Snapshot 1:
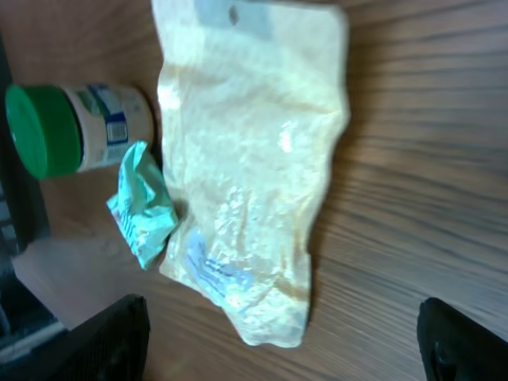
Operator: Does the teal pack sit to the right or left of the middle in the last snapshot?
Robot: left
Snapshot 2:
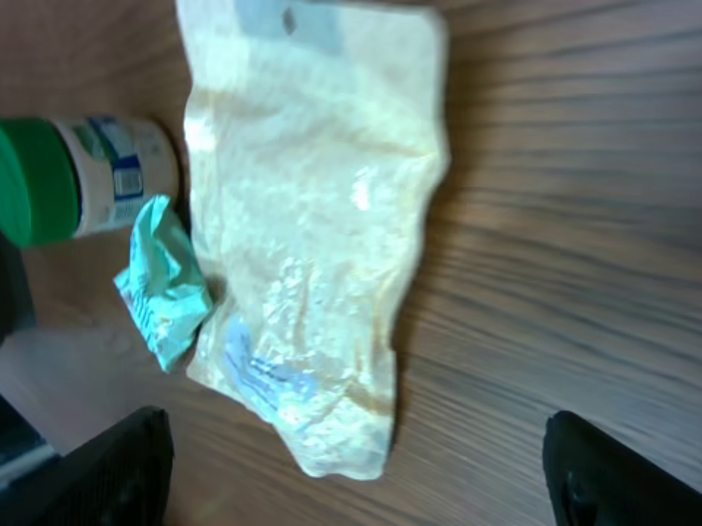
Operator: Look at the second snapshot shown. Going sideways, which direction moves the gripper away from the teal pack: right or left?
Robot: right
